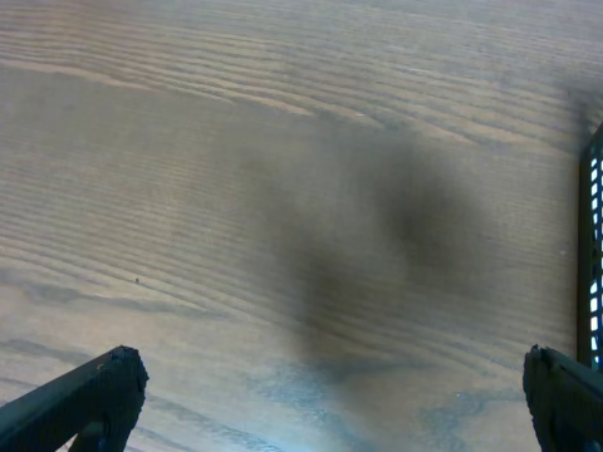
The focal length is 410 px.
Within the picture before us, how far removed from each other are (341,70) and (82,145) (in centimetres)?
23.8

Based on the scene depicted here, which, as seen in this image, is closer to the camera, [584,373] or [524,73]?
[584,373]

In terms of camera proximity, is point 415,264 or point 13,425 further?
point 415,264

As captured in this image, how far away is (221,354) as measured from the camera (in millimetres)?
285

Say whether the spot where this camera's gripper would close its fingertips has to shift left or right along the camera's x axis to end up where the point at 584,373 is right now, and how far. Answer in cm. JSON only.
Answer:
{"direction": "right", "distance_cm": 4.9}

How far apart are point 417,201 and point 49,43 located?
0.396m

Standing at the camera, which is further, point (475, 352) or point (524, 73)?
point (524, 73)

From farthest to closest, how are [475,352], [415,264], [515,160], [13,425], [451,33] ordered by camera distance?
[451,33] → [515,160] → [415,264] → [475,352] → [13,425]

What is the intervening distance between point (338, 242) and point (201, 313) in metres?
0.112

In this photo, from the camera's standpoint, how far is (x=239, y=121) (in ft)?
1.185

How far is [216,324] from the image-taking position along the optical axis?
29.3 cm

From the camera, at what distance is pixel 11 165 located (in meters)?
0.368

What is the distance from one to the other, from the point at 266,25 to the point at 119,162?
0.193 m

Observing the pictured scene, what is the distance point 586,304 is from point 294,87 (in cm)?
28.7

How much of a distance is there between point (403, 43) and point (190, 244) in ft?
0.872

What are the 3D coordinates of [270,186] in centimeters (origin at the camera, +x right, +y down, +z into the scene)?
(-2.4, -3.2, 33.2)

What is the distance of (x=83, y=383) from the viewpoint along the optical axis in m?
0.081

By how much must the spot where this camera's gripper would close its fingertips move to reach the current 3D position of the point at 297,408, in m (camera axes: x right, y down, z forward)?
(-0.008, 0.085, 0.171)

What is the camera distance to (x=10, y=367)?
0.298 meters

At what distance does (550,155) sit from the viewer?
0.316 meters

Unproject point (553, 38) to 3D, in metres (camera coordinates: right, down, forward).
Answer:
(0.235, -0.175, 0.361)

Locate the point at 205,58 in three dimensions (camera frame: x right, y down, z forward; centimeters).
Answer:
(-9.1, -16.0, 39.5)

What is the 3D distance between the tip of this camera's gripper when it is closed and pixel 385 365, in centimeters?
19.1

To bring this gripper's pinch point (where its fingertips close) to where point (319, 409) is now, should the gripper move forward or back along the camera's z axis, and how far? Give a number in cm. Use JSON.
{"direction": "forward", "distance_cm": 16.9}

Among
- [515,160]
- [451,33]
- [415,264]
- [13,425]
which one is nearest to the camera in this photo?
[13,425]

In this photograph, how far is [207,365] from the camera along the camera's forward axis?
11.15 inches

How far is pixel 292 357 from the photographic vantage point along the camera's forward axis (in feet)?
0.915
